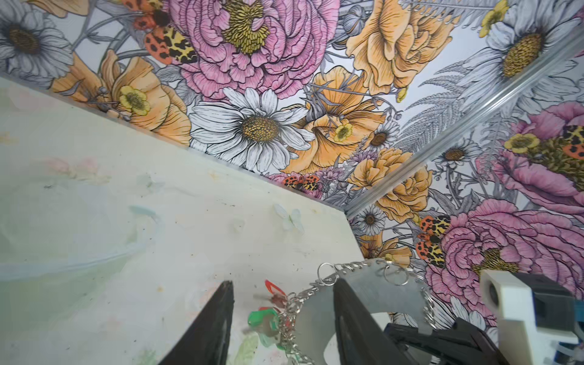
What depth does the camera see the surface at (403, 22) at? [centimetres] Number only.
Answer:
45.4
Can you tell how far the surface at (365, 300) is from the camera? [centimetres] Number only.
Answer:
20.2
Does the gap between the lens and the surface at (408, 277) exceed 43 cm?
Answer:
no
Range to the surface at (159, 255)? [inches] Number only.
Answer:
13.3
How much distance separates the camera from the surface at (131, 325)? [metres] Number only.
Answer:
0.268
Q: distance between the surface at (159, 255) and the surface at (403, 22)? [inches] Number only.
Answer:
25.8
